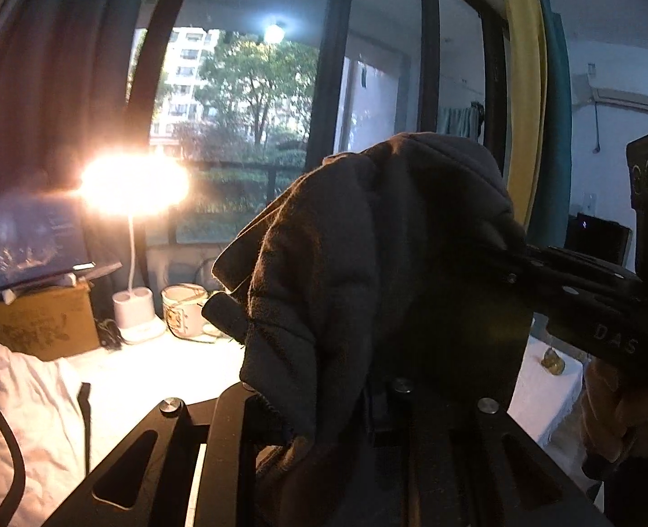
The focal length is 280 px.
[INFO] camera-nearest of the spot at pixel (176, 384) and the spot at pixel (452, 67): spot at pixel (176, 384)
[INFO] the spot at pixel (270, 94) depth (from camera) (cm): 57
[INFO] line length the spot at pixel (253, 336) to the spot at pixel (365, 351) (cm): 3
